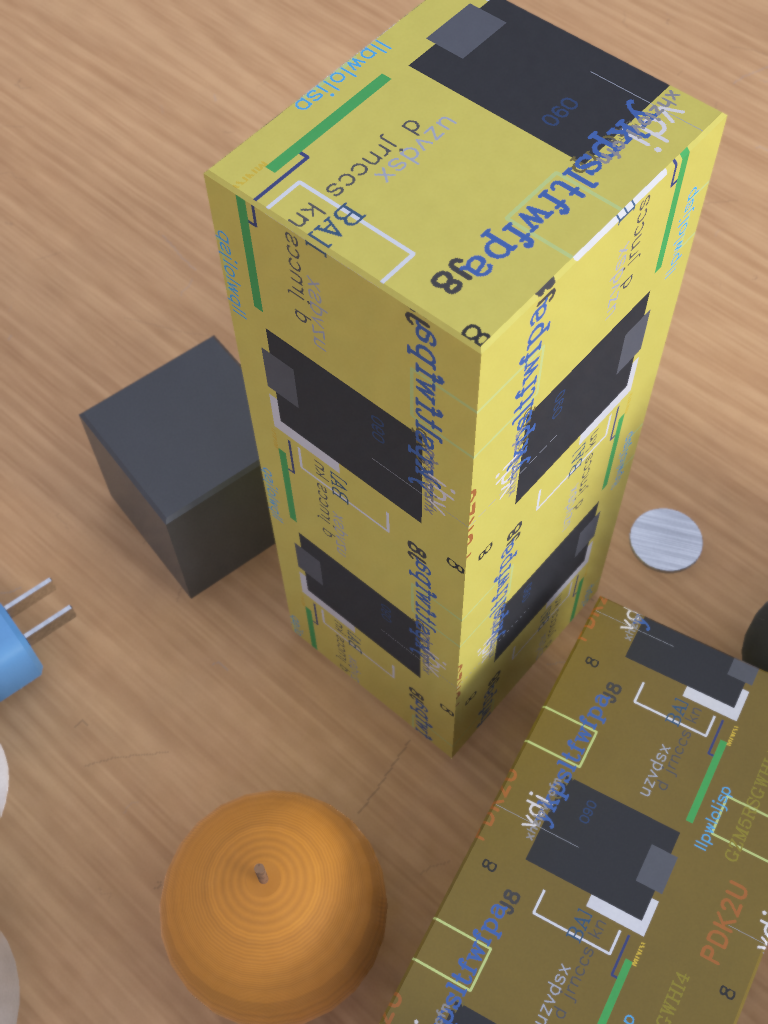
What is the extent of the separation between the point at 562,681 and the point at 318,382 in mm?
116

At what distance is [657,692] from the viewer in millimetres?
329

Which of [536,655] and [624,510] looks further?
[624,510]

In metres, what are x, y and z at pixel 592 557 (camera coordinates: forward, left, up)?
(0.379, -0.063, -0.014)

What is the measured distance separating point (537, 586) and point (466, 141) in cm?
14.2

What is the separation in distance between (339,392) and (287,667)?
0.163m

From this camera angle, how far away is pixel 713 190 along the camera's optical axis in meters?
0.508

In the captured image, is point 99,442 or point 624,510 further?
point 624,510

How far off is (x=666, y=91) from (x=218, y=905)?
21.6cm

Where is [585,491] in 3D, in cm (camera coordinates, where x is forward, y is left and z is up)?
(32.5, -5.3, 0.5)

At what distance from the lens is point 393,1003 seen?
291 millimetres

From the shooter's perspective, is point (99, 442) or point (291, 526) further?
point (99, 442)

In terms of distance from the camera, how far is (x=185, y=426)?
0.391 m

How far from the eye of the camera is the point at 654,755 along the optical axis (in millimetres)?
320

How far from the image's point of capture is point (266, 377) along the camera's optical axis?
0.927 feet

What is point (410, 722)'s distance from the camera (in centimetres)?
39.0

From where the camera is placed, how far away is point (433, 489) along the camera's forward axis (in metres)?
0.263
